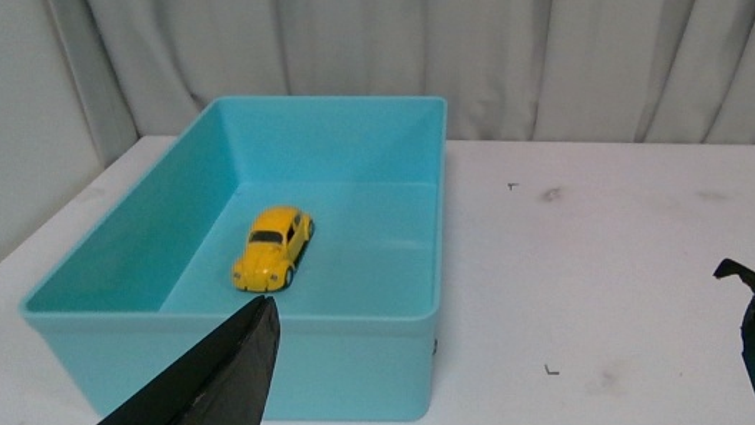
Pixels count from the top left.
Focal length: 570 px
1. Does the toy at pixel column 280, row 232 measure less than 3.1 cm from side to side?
Nope
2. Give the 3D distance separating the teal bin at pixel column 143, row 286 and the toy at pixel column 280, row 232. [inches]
4.3 in
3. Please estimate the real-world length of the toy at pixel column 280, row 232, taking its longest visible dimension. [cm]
7.7 cm
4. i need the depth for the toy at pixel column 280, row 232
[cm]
46.8 cm
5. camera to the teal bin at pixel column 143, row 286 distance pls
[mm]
431 mm
